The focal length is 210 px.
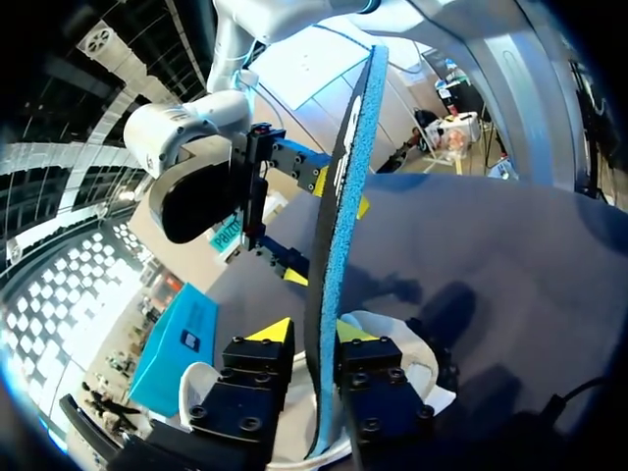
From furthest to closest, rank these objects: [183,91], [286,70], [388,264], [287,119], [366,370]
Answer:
[183,91], [287,119], [286,70], [388,264], [366,370]

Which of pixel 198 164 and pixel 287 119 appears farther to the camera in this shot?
pixel 287 119

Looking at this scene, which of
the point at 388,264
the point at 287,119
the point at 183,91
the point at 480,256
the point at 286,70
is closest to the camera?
the point at 480,256

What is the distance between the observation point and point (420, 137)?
6.589 ft

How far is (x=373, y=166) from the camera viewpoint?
2.28 metres

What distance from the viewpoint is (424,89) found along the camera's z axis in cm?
177.9

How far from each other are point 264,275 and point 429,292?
1.474 feet

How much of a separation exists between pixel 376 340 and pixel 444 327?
135 millimetres

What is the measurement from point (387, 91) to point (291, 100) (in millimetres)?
1277

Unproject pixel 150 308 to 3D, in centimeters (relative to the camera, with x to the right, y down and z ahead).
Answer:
(-364.5, 153.3, 343.0)

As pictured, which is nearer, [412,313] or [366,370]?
[366,370]

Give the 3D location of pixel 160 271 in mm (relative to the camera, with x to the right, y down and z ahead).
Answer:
(-3029, 614, 3293)

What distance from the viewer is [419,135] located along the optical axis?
6.667ft

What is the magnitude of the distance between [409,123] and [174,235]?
2853 mm

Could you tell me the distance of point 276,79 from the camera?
4.628ft

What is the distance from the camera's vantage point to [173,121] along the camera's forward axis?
0.17 meters

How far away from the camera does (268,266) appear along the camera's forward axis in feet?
1.94

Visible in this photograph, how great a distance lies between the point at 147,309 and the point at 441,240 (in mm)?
5323

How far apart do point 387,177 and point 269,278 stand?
1.284ft

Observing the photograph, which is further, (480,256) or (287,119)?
(287,119)

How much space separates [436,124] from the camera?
1.71 meters

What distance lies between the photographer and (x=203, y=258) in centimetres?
228.9

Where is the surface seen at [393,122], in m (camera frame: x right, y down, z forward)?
(0.998, -1.453, 2.110)
